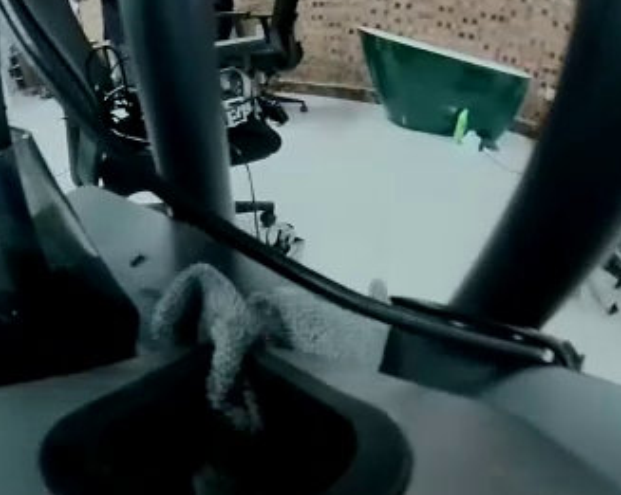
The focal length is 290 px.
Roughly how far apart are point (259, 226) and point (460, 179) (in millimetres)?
1173

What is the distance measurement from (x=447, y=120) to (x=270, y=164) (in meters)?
1.329

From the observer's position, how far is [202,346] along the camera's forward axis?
9.7 centimetres

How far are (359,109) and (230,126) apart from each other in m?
2.070

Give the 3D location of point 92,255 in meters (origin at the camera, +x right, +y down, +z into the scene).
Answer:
(-0.091, 0.006, 0.099)

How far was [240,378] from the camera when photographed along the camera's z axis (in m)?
0.100

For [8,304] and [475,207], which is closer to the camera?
[8,304]

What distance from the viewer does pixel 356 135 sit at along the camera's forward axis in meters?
1.929

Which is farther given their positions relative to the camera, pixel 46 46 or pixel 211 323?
pixel 46 46

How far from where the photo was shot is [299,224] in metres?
1.182

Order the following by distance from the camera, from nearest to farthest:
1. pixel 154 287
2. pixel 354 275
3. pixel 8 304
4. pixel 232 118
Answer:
pixel 8 304 < pixel 154 287 < pixel 232 118 < pixel 354 275

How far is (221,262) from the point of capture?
0.160 m

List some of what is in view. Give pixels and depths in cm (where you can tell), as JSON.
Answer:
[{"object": "grey cloth", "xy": [221, 334], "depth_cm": 10.1}, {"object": "black cable", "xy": [388, 313]}]

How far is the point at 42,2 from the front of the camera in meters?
0.297

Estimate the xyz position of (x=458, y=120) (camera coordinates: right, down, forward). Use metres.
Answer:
(1.063, -0.837, 1.848)

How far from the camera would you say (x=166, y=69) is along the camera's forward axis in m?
0.115

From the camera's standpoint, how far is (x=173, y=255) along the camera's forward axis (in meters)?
0.162

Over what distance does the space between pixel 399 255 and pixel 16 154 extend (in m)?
1.126
